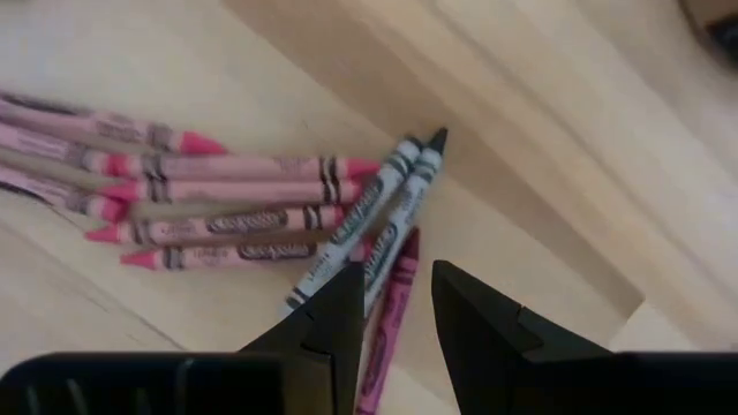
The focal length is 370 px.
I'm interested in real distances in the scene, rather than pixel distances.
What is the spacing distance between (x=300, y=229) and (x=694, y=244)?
6.69 inches

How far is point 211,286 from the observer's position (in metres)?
0.144

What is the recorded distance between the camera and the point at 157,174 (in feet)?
0.428

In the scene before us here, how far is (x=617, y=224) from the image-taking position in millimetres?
157

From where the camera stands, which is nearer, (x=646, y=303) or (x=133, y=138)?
(x=133, y=138)

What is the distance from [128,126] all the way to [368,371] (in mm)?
128

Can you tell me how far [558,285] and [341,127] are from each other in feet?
0.367

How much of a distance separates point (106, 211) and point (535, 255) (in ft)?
0.543

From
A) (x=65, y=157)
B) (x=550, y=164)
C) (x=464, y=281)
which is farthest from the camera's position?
(x=550, y=164)

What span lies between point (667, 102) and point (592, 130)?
34mm

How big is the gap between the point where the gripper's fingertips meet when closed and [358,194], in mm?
39

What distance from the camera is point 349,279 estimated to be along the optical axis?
9.0cm

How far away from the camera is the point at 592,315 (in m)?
0.161

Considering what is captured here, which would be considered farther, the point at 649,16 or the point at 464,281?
the point at 649,16

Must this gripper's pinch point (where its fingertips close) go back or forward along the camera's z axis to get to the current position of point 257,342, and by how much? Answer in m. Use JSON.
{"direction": "back", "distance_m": 0.047}

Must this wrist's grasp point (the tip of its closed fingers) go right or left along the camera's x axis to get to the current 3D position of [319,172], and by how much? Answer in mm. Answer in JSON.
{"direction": "left", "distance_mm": 27}

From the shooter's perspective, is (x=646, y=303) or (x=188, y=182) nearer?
(x=188, y=182)

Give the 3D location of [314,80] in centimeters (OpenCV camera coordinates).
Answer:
(-1.9, -4.8, 13.8)

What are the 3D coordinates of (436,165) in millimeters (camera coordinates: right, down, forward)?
(26, -17, 139)

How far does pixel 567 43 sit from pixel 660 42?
0.130ft

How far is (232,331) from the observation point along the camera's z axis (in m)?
0.147

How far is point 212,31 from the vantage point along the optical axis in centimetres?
13.3

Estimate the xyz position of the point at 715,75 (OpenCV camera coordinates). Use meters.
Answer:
(0.144, -0.055, 0.153)

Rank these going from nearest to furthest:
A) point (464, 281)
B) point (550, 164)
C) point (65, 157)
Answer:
point (464, 281) → point (65, 157) → point (550, 164)

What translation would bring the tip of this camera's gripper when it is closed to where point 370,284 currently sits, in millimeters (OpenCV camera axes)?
(-9, 8, 26)

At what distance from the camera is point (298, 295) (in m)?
0.129

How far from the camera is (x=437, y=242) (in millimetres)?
150
